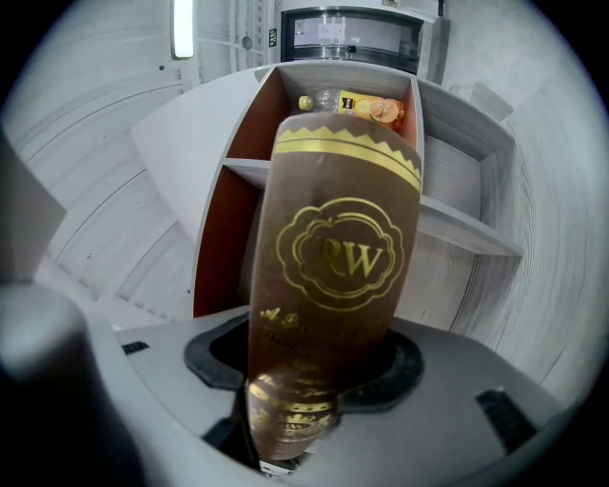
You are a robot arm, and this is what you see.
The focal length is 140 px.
direct distance the point at (239, 293)–the book near (343, 258):
36.1 cm
the book near (343, 258) z-depth:
4.8 cm
the point at (239, 293) distance from viewpoint:
33.3 cm
depth to the point at (376, 281):
5.1 cm
